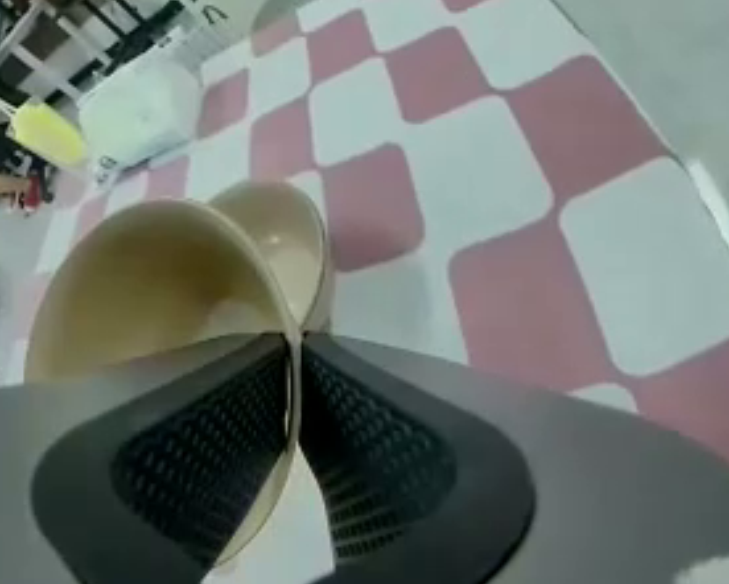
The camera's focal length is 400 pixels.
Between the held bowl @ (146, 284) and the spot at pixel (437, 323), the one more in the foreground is the held bowl @ (146, 284).
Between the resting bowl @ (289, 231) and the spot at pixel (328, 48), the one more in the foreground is the resting bowl @ (289, 231).
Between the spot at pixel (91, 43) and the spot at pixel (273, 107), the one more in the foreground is the spot at pixel (273, 107).
